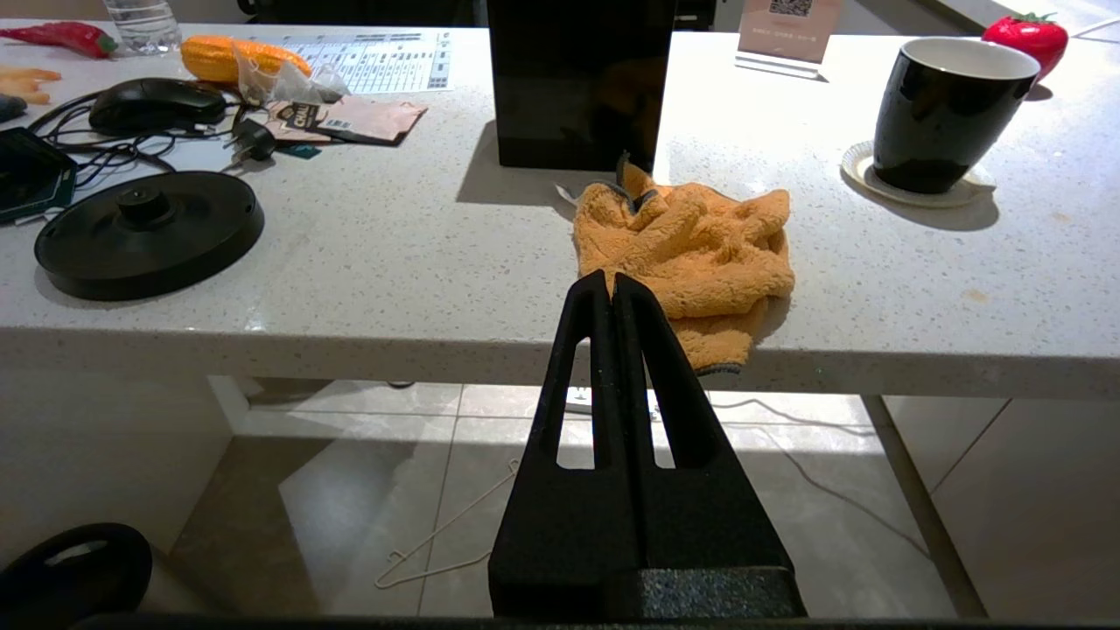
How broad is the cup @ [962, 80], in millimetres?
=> Around 84 millimetres, I'd say.
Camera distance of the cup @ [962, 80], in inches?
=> It's about 15.0 inches away.
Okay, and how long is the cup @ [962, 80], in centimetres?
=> It comes to about 11.8 centimetres.
